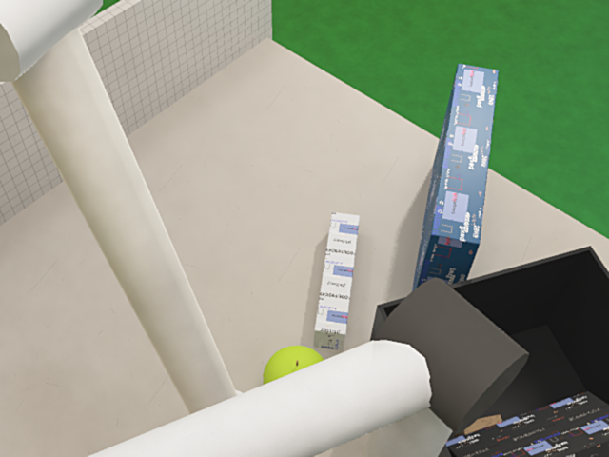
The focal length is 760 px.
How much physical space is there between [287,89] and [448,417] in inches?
35.80

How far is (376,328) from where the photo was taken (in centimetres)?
82.3

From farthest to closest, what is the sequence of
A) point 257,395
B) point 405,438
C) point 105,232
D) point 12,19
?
point 105,232
point 405,438
point 257,395
point 12,19

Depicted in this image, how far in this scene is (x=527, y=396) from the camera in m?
0.922

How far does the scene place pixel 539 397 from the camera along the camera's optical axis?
3.025 ft

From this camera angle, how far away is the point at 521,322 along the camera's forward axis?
3.120 feet

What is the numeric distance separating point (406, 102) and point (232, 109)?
4.164 feet

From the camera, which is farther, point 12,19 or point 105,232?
point 105,232

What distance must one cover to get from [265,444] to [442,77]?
7.239 feet

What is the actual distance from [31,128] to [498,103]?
5.636ft

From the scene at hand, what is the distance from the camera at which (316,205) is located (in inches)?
43.16

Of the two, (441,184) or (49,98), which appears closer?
(49,98)

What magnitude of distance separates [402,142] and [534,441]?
54.3 cm

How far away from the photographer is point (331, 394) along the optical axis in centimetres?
39.4

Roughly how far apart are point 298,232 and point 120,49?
1.163 ft

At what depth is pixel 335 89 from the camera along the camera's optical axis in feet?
4.086

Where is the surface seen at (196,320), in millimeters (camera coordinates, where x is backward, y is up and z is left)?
(-588, -71, 84)

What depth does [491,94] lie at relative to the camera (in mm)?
959

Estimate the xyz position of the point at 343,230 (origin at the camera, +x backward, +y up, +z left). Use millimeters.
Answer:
(-1016, -3, -52)

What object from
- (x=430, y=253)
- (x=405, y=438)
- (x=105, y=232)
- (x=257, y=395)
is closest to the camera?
(x=257, y=395)

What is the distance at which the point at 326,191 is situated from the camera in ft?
3.649

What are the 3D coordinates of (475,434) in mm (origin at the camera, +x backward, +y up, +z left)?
(-809, -220, -182)
